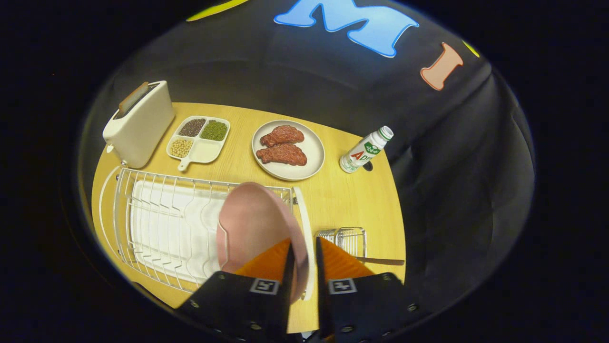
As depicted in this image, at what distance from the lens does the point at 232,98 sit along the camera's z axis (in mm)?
418

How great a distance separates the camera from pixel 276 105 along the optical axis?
1.545ft

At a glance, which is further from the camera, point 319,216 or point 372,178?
point 372,178

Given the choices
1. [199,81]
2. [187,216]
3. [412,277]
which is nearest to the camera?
[187,216]

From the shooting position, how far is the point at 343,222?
385mm

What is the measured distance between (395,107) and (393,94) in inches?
2.90

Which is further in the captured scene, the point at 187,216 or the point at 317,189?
the point at 317,189

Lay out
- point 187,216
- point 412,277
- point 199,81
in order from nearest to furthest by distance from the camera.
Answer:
point 187,216 → point 199,81 → point 412,277

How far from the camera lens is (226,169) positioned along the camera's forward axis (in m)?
0.333

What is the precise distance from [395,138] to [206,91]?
2.729 feet

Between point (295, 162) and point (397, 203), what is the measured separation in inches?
15.93

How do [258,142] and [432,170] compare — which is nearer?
[258,142]

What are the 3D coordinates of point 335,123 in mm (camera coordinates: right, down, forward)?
(99, -238, 561)

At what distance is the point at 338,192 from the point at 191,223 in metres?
0.377

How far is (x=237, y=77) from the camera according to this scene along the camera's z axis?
0.345 m

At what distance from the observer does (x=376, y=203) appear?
46.2cm

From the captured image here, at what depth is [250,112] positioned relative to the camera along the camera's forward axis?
45.2 centimetres

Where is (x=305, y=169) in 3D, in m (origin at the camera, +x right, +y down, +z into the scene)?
(-0.010, -0.024, 0.410)

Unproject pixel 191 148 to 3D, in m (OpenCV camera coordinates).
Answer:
(-0.293, -0.083, 0.300)

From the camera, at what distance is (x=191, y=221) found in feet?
0.792

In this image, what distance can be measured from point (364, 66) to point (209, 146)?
501 mm

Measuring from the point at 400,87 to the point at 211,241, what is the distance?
721 millimetres

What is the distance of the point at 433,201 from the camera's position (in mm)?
589
